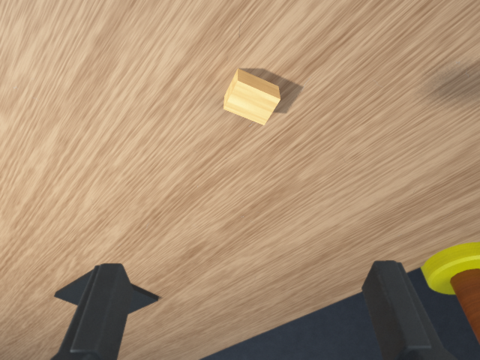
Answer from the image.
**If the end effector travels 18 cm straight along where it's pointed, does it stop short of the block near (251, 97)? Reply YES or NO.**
NO

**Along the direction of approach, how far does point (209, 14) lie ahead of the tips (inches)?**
6.2 in along the approach axis.

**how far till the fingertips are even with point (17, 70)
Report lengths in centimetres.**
16.0 cm from the fingertips.

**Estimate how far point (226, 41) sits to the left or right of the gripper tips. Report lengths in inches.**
Roughly 0.4 in to the left for point (226, 41).

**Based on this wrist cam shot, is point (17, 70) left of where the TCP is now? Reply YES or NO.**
YES

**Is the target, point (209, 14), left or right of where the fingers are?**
Hmm, left.

